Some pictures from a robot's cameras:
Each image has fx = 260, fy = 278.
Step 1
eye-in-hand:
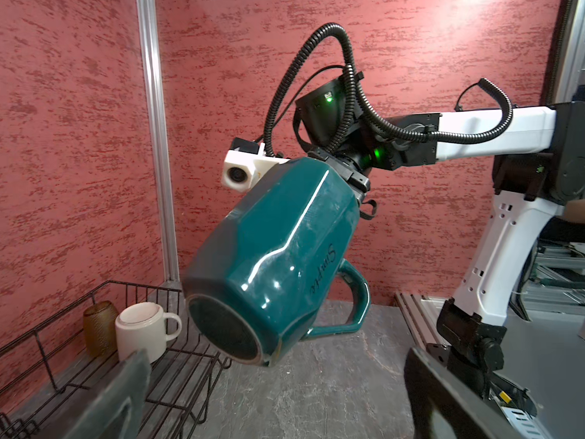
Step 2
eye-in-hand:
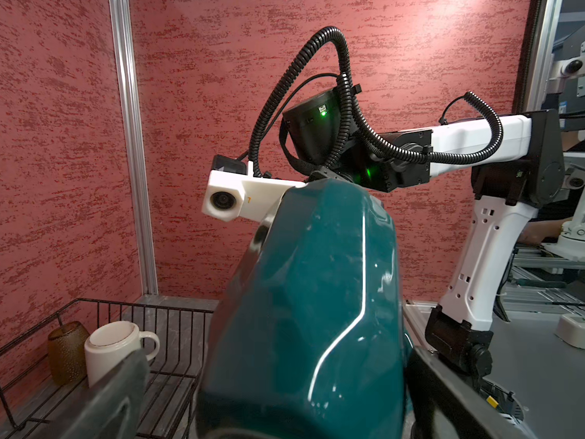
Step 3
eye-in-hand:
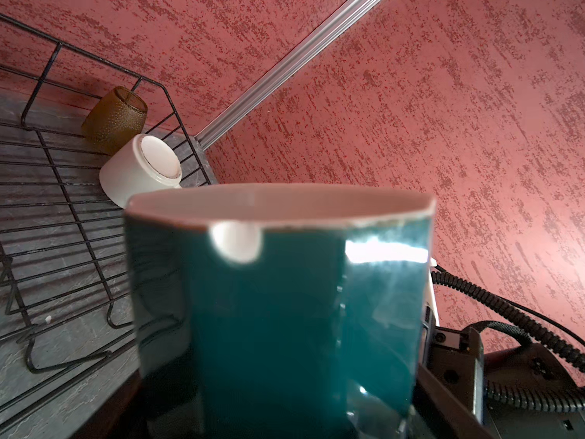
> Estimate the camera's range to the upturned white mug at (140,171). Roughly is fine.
0.34 metres
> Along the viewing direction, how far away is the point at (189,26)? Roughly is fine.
0.41 metres
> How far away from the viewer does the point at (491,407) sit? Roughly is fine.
0.18 metres
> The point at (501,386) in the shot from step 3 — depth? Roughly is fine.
0.19 metres
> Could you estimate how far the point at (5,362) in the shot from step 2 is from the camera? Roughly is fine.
0.43 metres
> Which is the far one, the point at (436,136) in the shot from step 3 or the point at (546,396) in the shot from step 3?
the point at (436,136) in the shot from step 3
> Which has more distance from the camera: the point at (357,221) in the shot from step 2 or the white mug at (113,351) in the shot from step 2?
the white mug at (113,351) in the shot from step 2
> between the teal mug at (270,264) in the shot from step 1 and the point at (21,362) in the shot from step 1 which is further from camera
the point at (21,362) in the shot from step 1
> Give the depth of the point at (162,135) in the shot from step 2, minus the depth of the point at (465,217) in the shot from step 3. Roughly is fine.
0.13 metres
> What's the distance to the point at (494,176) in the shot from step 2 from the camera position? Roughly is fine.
0.41 metres
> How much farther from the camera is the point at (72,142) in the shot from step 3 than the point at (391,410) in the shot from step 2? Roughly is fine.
0.29 metres
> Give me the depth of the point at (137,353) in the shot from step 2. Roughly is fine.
0.09 metres
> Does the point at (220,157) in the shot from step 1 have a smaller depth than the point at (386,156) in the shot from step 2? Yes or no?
no
